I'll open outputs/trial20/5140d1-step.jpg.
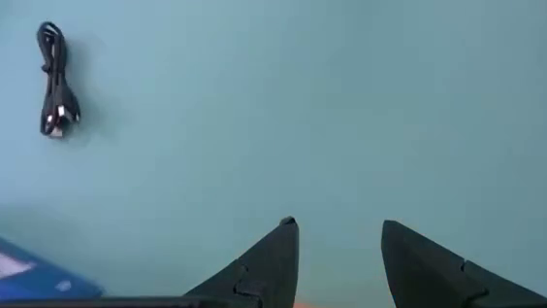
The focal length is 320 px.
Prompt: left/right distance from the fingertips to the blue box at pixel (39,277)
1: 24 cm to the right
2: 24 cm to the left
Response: 2

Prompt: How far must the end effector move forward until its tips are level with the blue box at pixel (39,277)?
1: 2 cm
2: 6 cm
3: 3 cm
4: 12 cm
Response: 4

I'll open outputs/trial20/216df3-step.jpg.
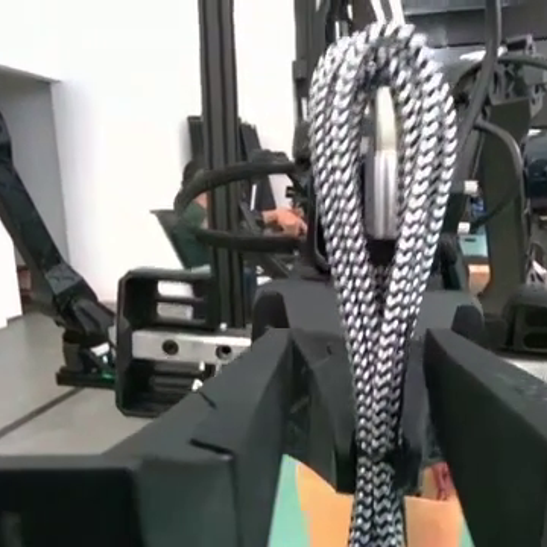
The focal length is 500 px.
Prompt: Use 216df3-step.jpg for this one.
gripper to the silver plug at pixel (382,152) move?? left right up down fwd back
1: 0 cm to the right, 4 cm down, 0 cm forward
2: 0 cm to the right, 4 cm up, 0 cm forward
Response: 2

